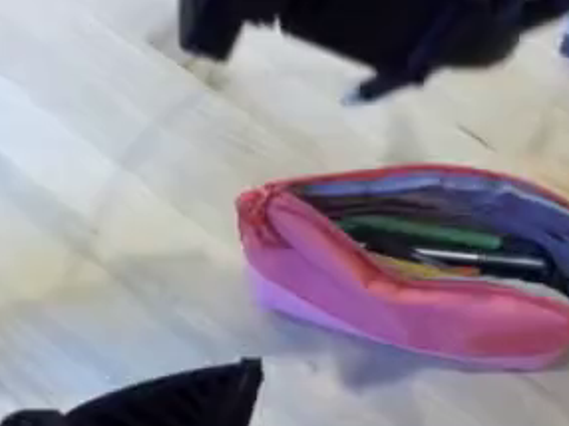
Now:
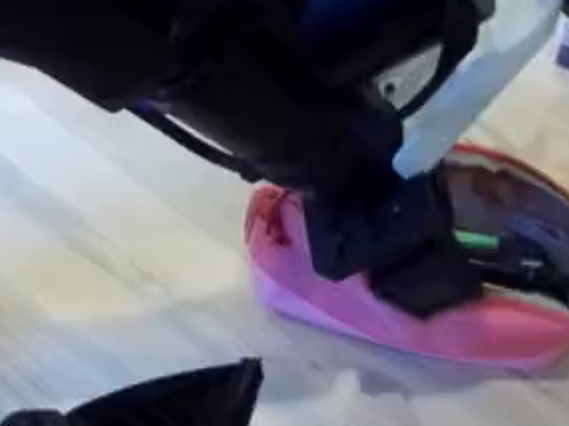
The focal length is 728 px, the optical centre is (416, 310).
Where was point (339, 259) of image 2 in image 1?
moved
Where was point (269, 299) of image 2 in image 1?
[267, 299]
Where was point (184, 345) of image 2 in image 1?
[179, 343]
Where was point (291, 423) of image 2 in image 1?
[288, 422]
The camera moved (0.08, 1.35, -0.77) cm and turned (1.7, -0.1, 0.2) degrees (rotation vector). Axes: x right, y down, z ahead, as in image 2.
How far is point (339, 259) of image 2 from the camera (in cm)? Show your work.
Same point in image 1: it moved, so can't triangulate
Depth by eye ~ 33.6 cm
